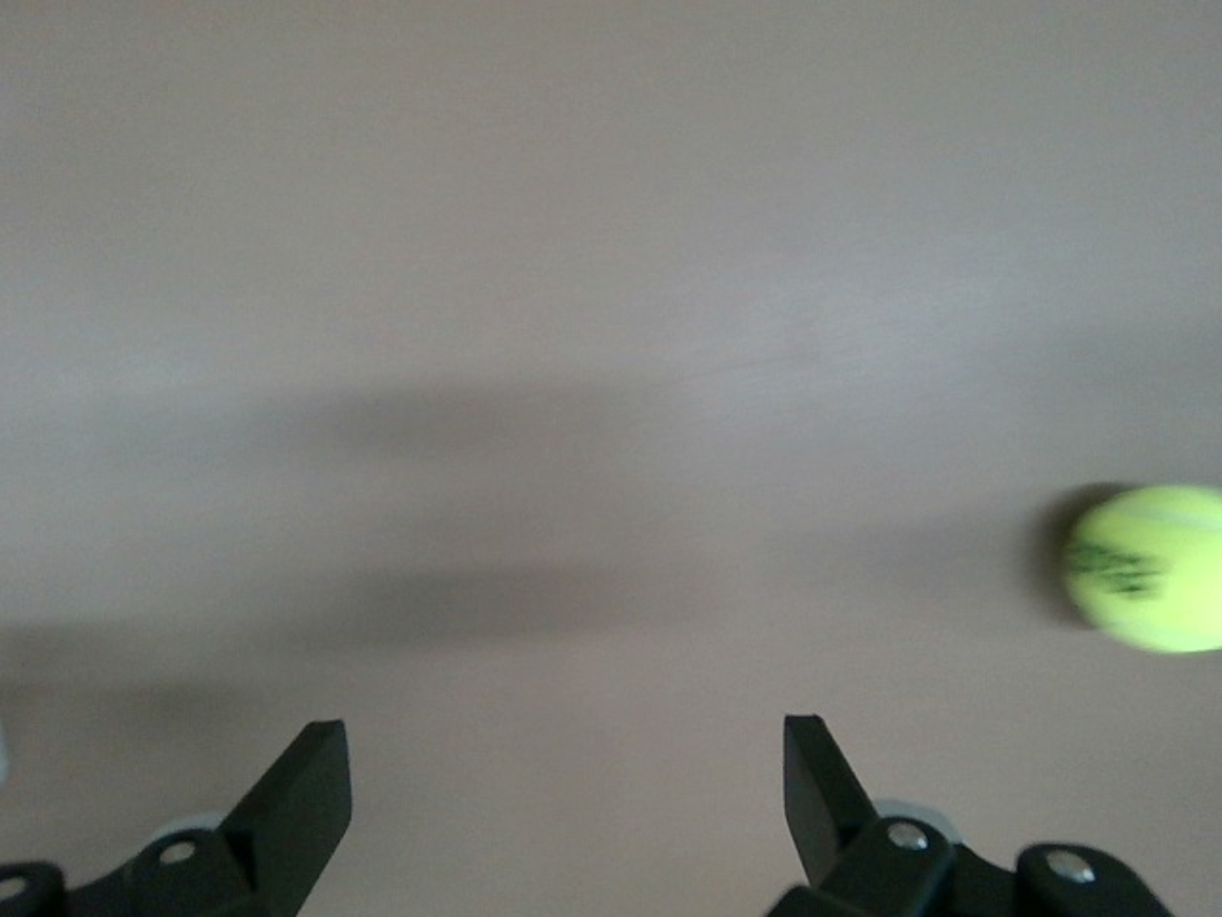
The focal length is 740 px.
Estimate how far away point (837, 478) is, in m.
0.34
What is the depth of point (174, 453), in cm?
33.8
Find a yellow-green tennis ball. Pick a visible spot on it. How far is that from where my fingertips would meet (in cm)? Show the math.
Where the fingertips would meet: at (566, 730), depth ≈ 16.4 cm
Yellow-green tennis ball: at (1142, 562), depth ≈ 29.3 cm
Forward = object depth - fingertip depth = 29.3 - 16.4 = 12.9 cm
Right of the fingertips ≈ 22.2 cm
Down from the fingertips ≈ -1.9 cm
Straight-line distance = √(forward² + right² + down²) = √(12.9² + 22.2² + (-1.9)²) = 25.7 cm
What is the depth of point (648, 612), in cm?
34.4
